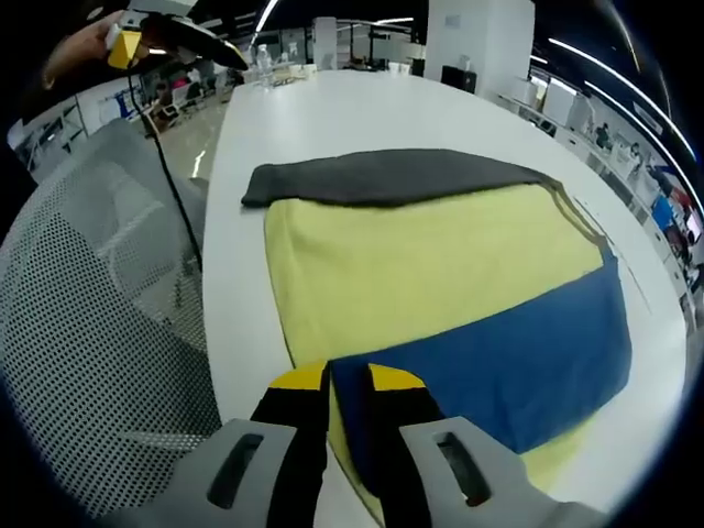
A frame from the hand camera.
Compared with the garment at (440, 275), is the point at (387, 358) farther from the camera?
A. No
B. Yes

A.

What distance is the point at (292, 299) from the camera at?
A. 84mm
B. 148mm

B.

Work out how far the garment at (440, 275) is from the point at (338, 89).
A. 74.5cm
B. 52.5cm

A.

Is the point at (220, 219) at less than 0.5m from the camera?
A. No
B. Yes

B.

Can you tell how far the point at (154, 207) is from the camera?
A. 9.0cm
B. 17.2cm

B.

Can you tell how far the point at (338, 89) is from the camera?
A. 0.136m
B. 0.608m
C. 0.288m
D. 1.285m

B.

